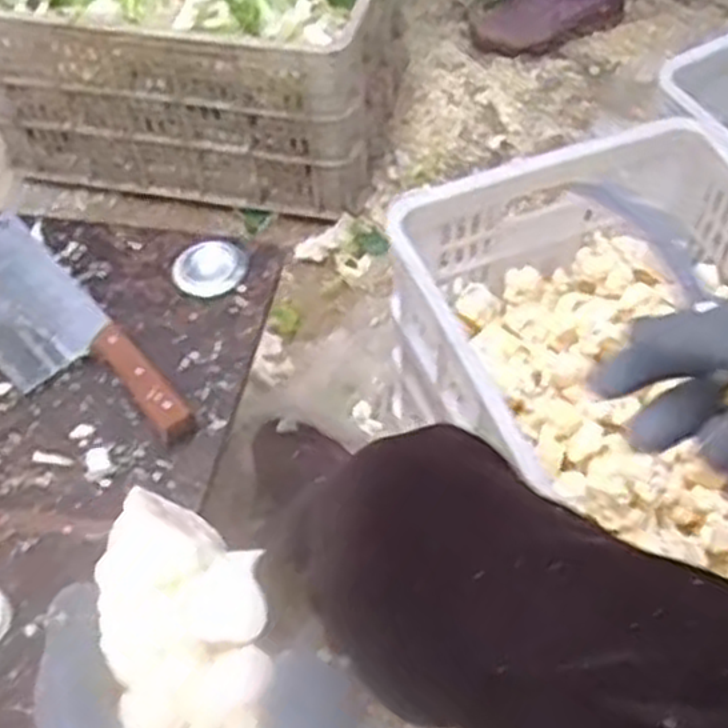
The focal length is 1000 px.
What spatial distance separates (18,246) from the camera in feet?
3.03

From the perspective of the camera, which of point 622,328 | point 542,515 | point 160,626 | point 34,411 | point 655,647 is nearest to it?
point 160,626

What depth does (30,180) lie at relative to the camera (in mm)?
1437

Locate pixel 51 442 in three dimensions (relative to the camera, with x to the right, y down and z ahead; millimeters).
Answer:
(-247, 61, 803)

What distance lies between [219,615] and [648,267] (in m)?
0.88

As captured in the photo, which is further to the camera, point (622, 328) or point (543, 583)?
point (622, 328)

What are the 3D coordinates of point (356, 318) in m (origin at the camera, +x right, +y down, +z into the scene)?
(-0.009, -0.058, 1.254)

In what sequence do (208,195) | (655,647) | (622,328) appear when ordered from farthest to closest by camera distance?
(208,195) > (622,328) > (655,647)

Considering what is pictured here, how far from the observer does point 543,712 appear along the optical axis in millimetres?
480

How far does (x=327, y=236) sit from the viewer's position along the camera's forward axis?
52.12 inches

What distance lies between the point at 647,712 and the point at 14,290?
65.8 cm

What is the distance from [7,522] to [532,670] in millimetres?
450

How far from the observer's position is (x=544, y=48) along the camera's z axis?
157.6 centimetres

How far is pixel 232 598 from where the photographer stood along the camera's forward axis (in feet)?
0.89

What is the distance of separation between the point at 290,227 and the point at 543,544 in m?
0.94

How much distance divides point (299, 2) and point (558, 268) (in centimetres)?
47.7

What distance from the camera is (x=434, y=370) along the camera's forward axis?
3.150 feet

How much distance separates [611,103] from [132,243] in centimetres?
84.6

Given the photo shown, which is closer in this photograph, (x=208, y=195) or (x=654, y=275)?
(x=654, y=275)

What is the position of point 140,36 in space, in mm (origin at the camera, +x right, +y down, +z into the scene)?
(-268, -393, 1198)

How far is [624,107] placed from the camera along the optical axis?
4.829 ft

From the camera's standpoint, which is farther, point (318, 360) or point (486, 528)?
point (318, 360)

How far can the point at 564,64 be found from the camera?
155.4cm
